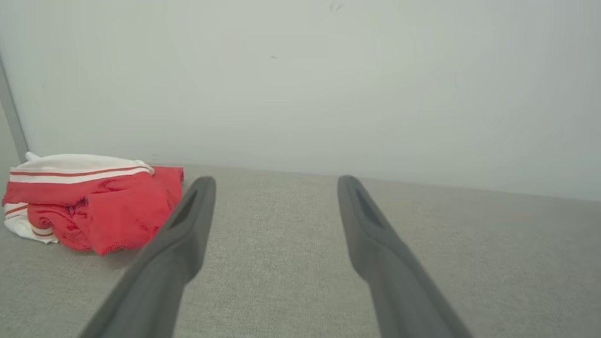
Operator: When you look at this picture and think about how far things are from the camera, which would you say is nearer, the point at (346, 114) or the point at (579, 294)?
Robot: point at (579, 294)
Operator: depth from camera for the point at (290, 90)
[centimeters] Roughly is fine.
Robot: 61
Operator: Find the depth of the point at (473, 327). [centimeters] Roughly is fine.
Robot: 25
